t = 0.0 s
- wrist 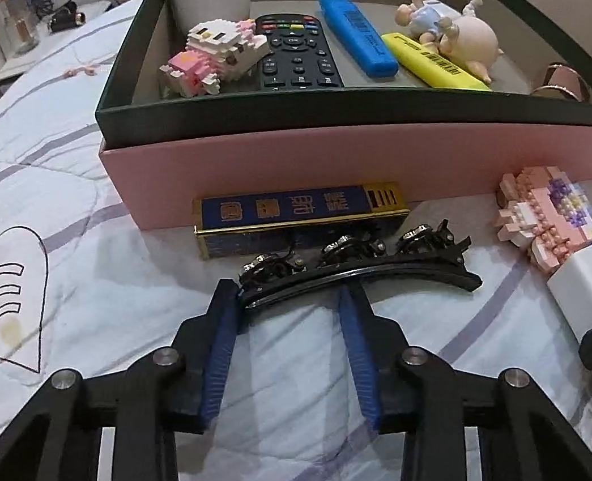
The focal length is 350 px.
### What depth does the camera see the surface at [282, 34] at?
Depth: 0.181 m.

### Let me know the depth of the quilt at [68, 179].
0.138 m or so.

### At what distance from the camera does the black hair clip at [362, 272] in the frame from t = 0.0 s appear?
Roughly 0.121 m from the viewpoint.

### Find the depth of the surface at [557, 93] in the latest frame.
Approximately 0.137 m.

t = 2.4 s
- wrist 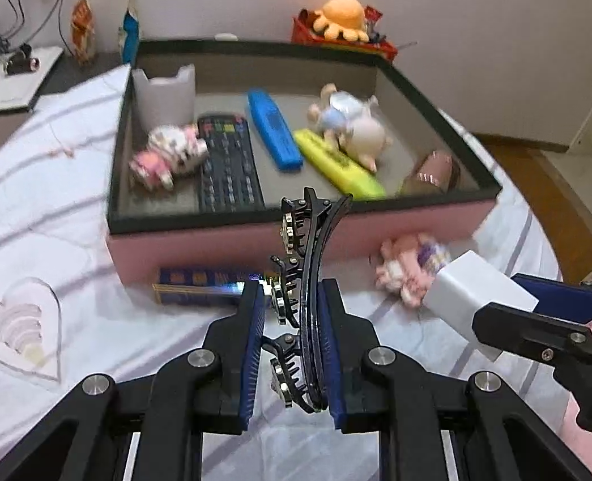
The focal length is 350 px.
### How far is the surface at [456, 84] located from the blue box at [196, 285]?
Roughly 1.777 m.

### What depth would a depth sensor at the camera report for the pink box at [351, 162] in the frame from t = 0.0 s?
I'd estimate 0.117 m.

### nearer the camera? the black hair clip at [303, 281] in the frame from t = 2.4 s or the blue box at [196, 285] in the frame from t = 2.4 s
The black hair clip, by the look of it.

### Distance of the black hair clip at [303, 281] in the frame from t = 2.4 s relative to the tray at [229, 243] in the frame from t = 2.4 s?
I get 0.080 m.

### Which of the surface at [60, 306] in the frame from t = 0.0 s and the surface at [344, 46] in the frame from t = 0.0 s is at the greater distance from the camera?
That would be the surface at [344, 46] in the frame from t = 0.0 s.

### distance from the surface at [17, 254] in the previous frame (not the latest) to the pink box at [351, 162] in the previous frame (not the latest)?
Roughly 0.144 m.

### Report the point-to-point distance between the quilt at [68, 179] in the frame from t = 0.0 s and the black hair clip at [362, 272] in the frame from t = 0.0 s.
Approximately 0.138 m.

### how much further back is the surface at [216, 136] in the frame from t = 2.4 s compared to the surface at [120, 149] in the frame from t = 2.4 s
I'd say 0.072 m.

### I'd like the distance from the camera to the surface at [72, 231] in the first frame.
Close to 0.125 m.

